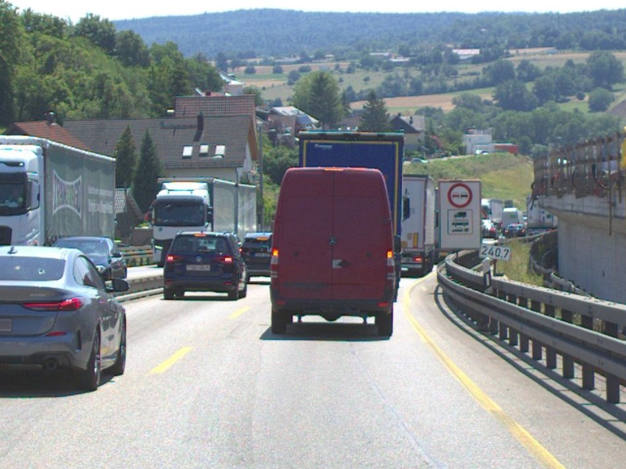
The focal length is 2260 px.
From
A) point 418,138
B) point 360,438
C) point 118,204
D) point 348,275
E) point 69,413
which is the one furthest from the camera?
point 118,204

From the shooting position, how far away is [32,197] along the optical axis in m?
64.3

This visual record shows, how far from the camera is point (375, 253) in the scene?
114ft

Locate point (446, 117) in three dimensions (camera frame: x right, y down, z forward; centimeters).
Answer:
(381, -333, 6512)

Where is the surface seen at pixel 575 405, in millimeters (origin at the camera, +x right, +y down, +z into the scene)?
(2489, 1613, 21464)

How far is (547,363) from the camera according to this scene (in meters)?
29.3

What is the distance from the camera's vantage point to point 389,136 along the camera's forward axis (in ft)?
181

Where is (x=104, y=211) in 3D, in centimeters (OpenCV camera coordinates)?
(-656, -71, 7095)

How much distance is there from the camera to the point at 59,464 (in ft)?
49.9

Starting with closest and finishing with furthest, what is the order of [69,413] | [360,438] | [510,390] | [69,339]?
[360,438] < [69,413] < [69,339] < [510,390]

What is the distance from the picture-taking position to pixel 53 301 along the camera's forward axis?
21.2m

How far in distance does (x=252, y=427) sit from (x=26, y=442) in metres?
2.39

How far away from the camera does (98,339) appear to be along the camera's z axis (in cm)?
2135

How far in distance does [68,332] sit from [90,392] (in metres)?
0.99

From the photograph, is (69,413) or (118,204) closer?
(69,413)

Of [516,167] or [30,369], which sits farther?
[516,167]

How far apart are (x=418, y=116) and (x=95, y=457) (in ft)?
131

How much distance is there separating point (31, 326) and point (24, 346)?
0.28 metres

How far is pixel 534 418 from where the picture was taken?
1981cm

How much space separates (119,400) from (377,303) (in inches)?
537

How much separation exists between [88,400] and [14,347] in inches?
34.1

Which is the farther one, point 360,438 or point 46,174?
point 46,174

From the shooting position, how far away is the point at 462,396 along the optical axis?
22.8 meters
